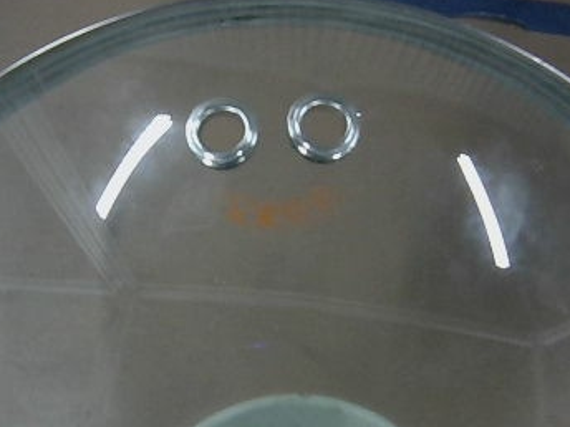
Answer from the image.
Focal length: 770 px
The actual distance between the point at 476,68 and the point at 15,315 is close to 6.1 inches.
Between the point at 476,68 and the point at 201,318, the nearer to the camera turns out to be the point at 476,68.
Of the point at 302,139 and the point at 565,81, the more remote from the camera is the point at 302,139.
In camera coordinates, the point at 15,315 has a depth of 9.4 inches.
